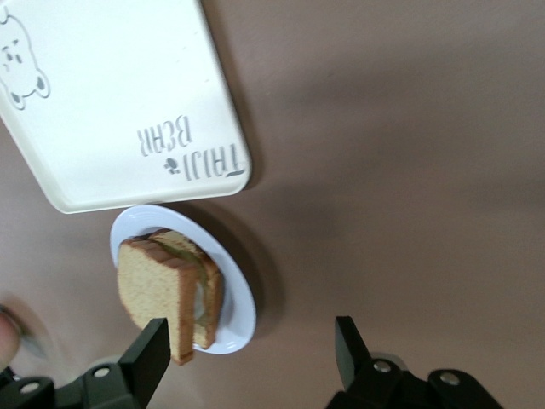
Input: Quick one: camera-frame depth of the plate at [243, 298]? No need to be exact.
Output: 0.36 m
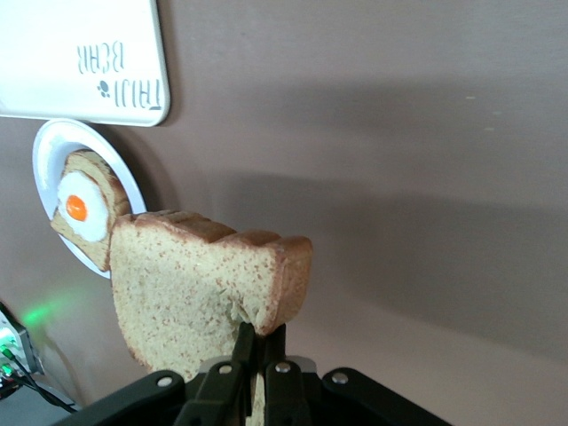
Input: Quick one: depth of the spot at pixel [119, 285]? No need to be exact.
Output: 0.20 m
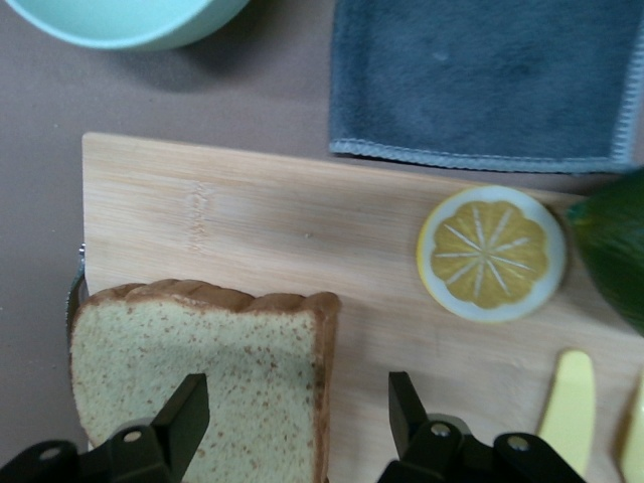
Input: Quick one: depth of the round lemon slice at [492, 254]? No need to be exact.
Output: 0.16 m
